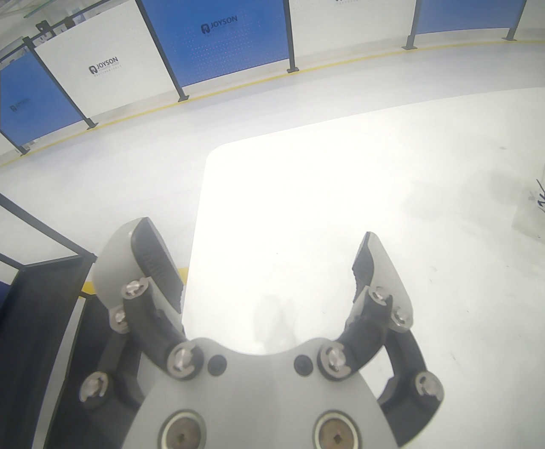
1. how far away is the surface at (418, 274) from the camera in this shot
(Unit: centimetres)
About 22.3 cm
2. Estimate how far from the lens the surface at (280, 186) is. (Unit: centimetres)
About 34.8 cm
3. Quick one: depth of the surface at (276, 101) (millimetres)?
About 2090 mm
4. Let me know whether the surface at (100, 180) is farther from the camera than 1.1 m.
Yes
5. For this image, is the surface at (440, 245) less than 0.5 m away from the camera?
Yes
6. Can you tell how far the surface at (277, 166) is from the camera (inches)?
About 14.9 in
